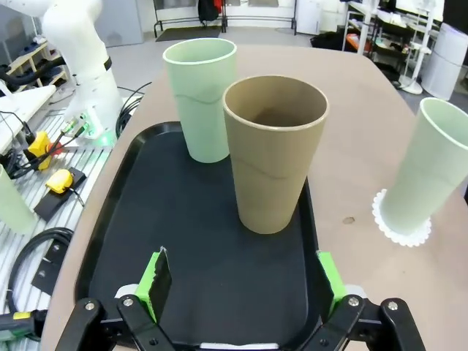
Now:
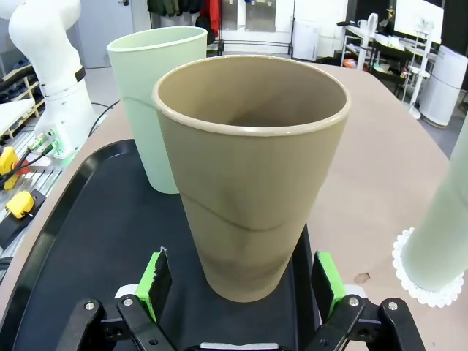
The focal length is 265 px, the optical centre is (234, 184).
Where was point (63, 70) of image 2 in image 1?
[92, 61]
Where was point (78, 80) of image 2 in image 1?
[107, 69]
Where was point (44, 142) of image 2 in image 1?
[75, 125]
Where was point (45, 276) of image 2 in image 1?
[113, 230]
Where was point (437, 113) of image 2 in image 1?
[439, 89]
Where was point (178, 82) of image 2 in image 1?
[230, 94]
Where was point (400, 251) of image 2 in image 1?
[378, 204]
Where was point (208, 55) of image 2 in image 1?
[212, 31]
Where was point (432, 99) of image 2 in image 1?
[434, 74]
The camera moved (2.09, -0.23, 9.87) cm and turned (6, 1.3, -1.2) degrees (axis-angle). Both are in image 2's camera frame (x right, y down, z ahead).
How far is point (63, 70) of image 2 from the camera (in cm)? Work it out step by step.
Same point in image 1: (92, 61)
Lens distortion: too large to triangulate
Estimated depth ≈ 44.2 cm
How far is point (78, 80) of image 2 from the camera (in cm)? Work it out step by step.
Same point in image 1: (107, 69)
Lens distortion: too large to triangulate
Estimated depth ≈ 48.9 cm
